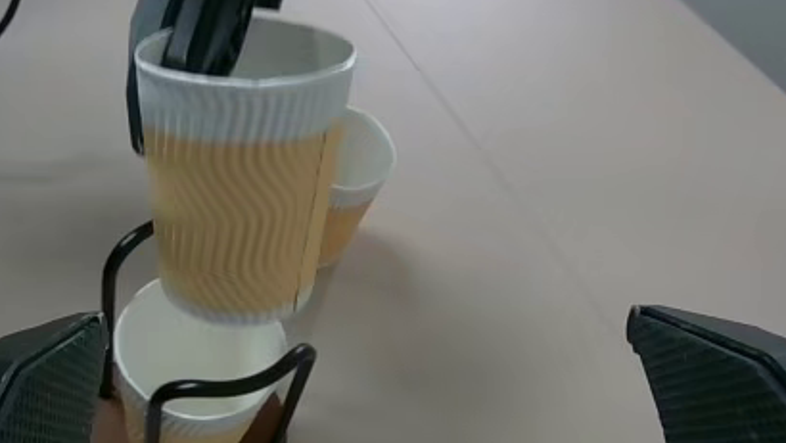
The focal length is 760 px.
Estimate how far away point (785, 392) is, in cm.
7.4
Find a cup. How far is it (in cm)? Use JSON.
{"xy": [240, 148], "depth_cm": 21.9}
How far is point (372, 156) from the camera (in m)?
0.428
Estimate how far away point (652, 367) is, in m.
0.099
